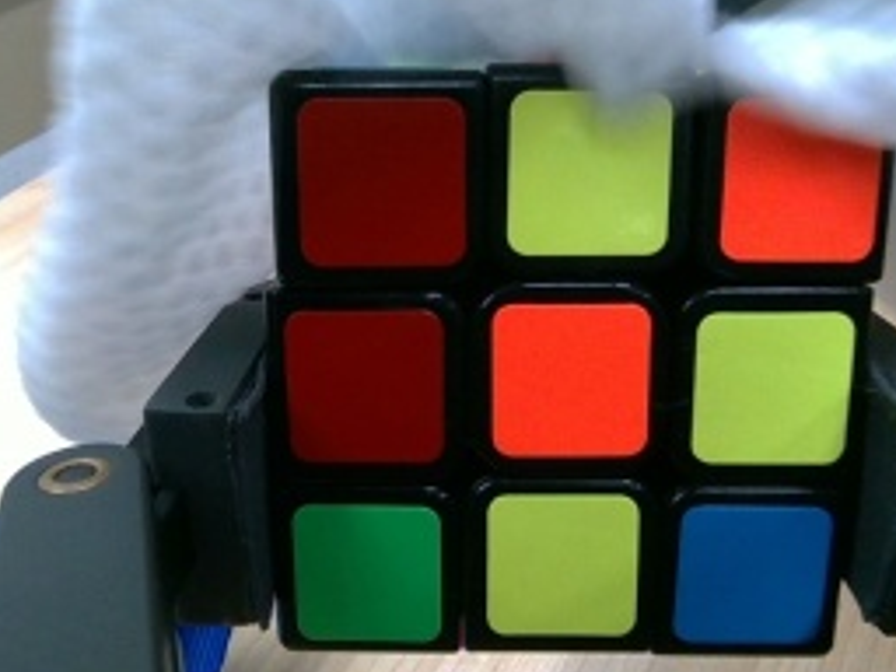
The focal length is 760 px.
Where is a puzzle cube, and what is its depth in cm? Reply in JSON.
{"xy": [568, 358], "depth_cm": 7.6}
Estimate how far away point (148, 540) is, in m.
0.061
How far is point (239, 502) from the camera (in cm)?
7.2
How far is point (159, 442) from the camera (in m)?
0.071
